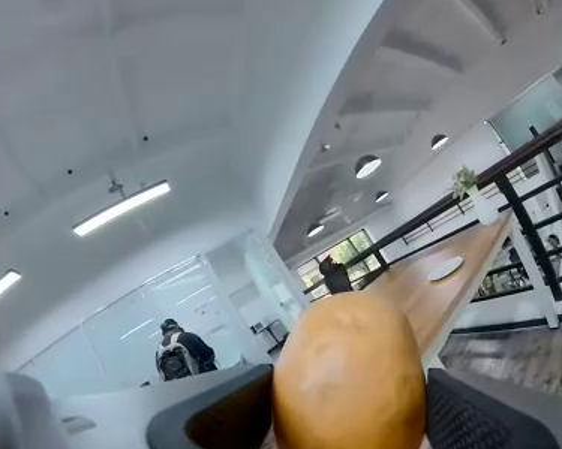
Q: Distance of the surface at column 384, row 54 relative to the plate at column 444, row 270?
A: Roughly 3.71 m in a straight line.
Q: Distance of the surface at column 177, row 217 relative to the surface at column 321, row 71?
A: Roughly 3.20 m in a straight line.
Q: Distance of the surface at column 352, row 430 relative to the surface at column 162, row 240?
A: Roughly 4.16 m in a straight line.
